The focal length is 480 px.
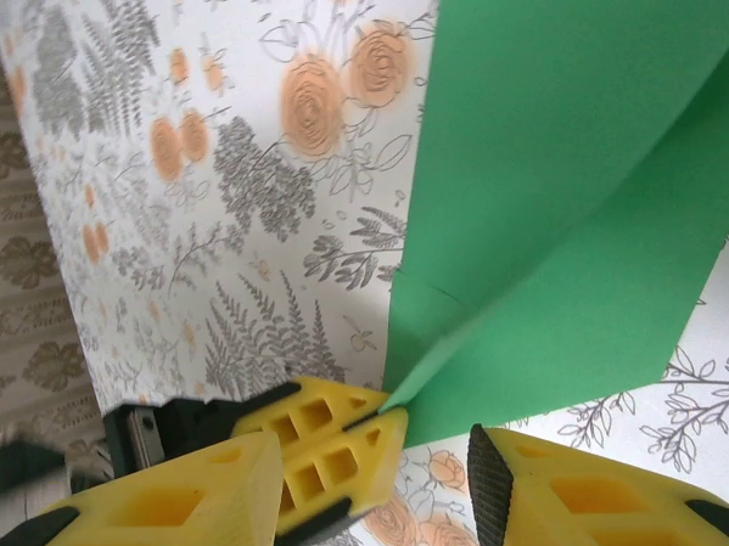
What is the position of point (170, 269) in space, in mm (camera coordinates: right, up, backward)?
(-139, 3, -343)

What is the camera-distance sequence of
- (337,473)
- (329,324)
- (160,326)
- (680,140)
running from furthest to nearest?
(160,326), (329,324), (337,473), (680,140)

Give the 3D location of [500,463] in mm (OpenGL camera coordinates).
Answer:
(22, -30, -75)

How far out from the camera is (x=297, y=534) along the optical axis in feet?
0.493

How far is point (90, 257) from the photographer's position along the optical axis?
1.561 feet

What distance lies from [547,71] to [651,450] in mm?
113

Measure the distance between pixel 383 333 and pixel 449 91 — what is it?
0.100 metres

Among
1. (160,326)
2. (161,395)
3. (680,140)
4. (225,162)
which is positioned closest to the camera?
(680,140)

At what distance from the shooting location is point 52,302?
625 mm

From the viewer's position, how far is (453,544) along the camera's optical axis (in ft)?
0.669

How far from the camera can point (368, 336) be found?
0.690 ft

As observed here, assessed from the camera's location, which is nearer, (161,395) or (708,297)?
(708,297)

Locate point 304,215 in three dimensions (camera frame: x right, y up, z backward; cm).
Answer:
(-2.8, 2.7, -22.2)

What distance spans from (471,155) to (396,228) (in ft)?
0.142

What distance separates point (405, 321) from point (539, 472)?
122mm

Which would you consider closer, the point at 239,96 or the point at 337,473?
the point at 337,473

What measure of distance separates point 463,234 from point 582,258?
41 millimetres

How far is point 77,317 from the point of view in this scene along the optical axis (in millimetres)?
566

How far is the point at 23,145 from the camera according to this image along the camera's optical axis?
598 millimetres

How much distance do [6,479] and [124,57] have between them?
0.294 m

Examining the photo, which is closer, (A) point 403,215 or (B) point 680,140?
(B) point 680,140

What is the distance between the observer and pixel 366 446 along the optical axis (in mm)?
164

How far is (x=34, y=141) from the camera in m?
0.520
